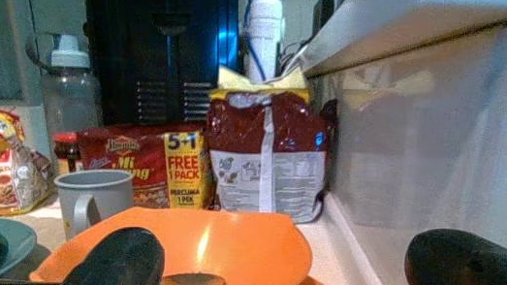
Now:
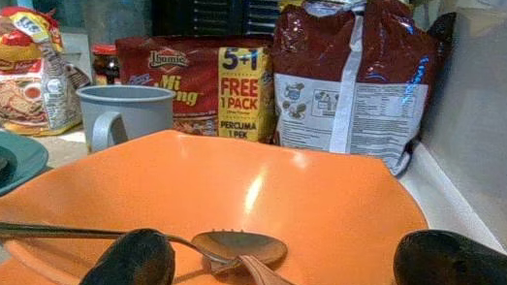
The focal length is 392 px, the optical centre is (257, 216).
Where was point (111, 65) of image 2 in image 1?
[72, 150]
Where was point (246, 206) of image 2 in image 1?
[198, 256]
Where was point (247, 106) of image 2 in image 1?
[191, 176]
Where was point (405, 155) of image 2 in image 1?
[318, 203]
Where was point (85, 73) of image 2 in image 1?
[44, 155]
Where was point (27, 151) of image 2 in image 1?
[15, 232]
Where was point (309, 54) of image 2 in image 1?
[235, 135]
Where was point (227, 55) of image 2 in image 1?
[171, 139]
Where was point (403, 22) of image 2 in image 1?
[301, 108]
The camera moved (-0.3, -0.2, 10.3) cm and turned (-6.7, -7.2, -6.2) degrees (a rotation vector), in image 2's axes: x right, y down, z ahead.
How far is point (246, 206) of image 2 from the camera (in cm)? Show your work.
Match in image 1: (198, 256)
Lens distortion: small
Without the rotation = (198, 256) rotated by (6.7, 7.2, 6.2) degrees = (246, 206)
Disparity in x = 246 - 246 = 0 px, too small to triangulate
Estimated depth ≈ 25.6 cm
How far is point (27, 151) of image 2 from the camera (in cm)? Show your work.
Match in image 1: (15, 232)
Lens distortion: small
Without the rotation = (15, 232) rotated by (6.7, 7.2, 6.2) degrees = (79, 164)
Disparity in x = 79 - 27 = 52 px
Pixels from centre = 79 - 257 = -178 px
Depth = (focal length × move right - pixels from centre × move ahead) / disparity = (392 × (-0.3) - (-178) × 10.3) / 52 = (-117.6 - (-1833.4)) / 52 = 1715.8 / 52 = 33.0 cm
